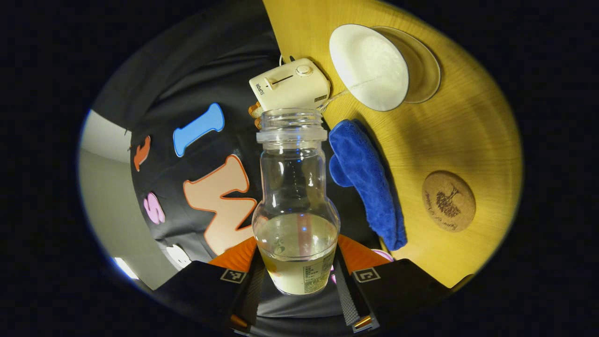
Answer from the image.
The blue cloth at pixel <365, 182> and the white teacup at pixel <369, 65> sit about 0.310 m from each other.
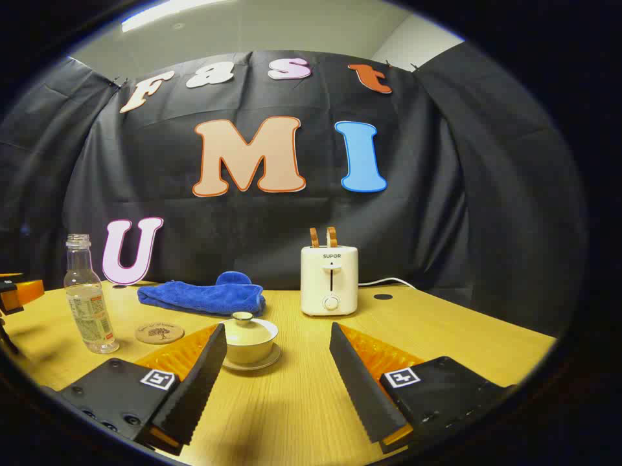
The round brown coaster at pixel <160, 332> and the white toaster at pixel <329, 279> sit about 0.371 m from each other.
